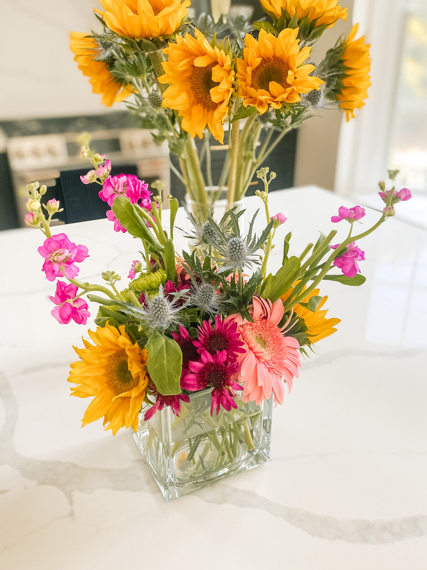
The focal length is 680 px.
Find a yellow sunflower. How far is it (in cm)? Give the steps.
Pixel: (198, 84)
Endpoints: (188, 34), (221, 142)
Apparent size = sqrt((221 - 188)^2 + (142 - 34)^2) = 113 px
Real size: about 12.0 cm
Depth = focal length * real size / apparent size = 680 * 12.0 / 113 = 72.2 cm
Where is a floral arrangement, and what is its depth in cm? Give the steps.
Pixel: (193, 302)
Endpoints: (57, 319), (364, 279)
Apparent size = sqrt((364 - 57)^2 + (319 - 279)^2) = 310 px
Real size: about 31.6 cm
Depth = focal length * real size / apparent size = 680 * 31.6 / 310 = 69.3 cm
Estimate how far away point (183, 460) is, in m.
0.800
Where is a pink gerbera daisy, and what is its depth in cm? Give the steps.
Pixel: (266, 353)
Endpoints: (262, 299), (268, 398)
Apparent size = sqrt((268 - 262)^2 + (398 - 299)^2) = 99 px
Real size: about 10.1 cm
Depth = focal length * real size / apparent size = 680 * 10.1 / 99 = 69.4 cm
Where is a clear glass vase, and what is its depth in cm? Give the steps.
Pixel: (203, 443)
Endpoints: (144, 456), (270, 427)
Apparent size = sqrt((270 - 144)^2 + (456 - 427)^2) = 129 px
Real size: about 15.4 cm
Depth = focal length * real size / apparent size = 680 * 15.4 / 129 = 81.2 cm
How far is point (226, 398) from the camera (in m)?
0.677
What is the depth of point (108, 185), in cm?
68.8
